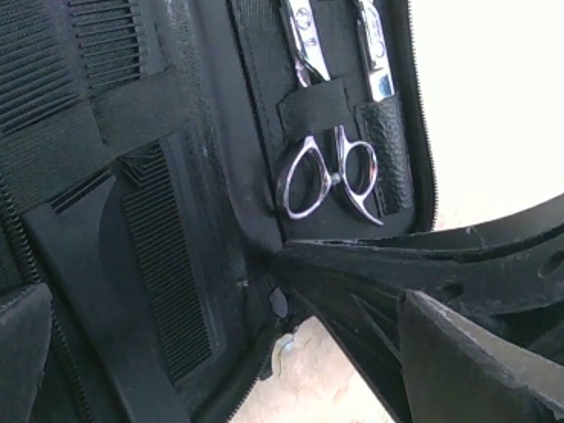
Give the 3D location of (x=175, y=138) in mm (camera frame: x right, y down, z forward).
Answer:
(-34, -23, 189)

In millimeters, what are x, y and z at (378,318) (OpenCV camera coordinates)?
(32, 36, 202)

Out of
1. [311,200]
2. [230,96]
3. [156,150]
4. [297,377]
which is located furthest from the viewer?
[297,377]

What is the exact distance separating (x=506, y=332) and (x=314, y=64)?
0.122 metres

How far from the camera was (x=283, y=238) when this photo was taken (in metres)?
0.237

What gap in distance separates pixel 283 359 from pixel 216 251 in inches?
2.90

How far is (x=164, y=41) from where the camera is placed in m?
0.184

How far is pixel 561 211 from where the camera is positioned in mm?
167

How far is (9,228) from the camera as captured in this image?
5.50 inches

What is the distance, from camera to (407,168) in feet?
0.910

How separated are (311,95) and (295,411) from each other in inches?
5.47

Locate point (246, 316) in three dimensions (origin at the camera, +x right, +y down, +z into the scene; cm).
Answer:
(-1.3, 4.0, 22.5)

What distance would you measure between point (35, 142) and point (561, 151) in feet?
1.252

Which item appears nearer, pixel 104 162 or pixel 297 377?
pixel 104 162

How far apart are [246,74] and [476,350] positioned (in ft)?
0.465

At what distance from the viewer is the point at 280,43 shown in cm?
22.4

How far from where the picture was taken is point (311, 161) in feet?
0.781

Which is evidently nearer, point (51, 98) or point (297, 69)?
point (51, 98)

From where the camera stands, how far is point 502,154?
1.202ft

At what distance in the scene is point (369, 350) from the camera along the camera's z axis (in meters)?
0.216

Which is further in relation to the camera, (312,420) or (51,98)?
(312,420)

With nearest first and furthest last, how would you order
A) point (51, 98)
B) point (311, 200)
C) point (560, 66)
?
point (51, 98)
point (311, 200)
point (560, 66)
